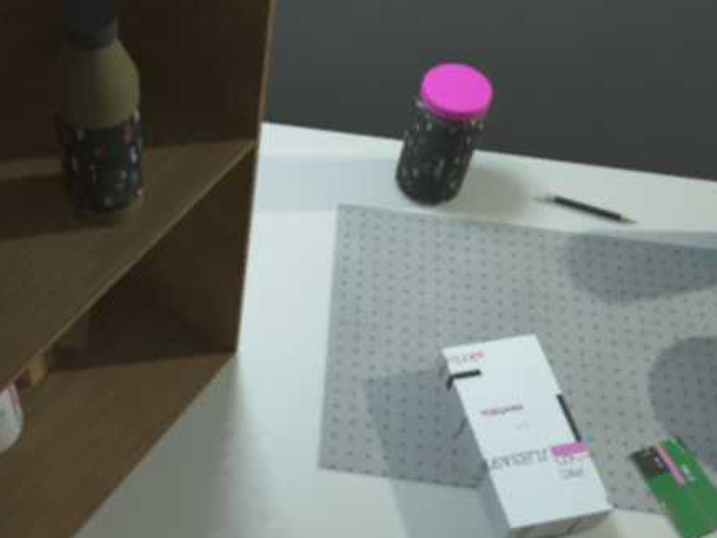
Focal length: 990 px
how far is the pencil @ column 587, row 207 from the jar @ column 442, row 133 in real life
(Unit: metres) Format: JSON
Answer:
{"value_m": 0.203}
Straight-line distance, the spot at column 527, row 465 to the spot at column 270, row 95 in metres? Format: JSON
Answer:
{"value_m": 0.829}
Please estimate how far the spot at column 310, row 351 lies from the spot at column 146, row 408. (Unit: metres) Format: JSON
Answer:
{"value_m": 0.165}
